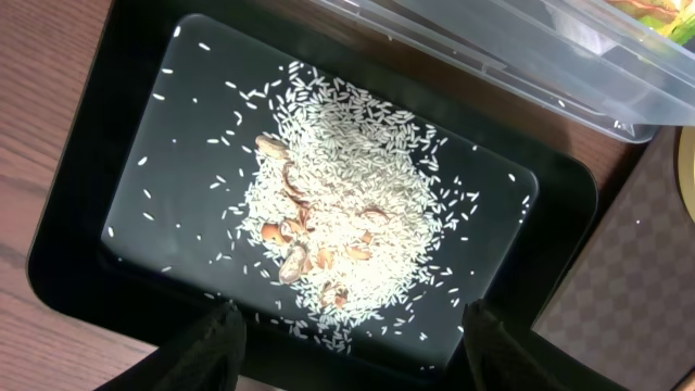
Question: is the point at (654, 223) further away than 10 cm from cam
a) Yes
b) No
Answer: a

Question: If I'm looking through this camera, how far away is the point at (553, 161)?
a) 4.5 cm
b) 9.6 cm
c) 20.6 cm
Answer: c

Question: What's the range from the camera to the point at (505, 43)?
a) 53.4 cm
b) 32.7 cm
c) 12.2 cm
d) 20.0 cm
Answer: d

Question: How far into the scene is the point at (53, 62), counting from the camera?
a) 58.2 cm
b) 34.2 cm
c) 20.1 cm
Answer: c

